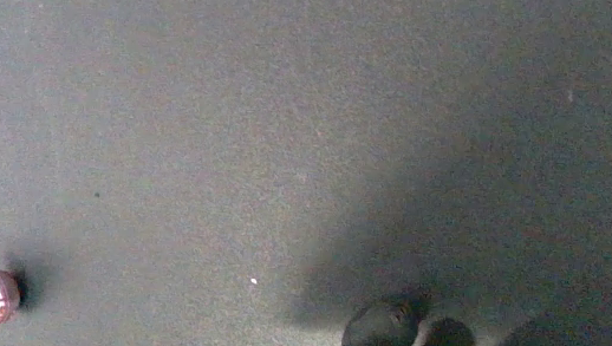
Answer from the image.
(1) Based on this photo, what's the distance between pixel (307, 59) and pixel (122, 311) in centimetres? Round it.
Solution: 10
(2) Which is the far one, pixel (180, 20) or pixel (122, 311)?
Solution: pixel (122, 311)
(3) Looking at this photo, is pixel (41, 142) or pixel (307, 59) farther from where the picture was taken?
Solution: pixel (41, 142)
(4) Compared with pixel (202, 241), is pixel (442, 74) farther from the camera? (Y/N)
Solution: N
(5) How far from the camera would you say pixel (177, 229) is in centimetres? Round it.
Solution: 15
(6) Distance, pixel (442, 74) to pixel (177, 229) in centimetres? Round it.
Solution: 9
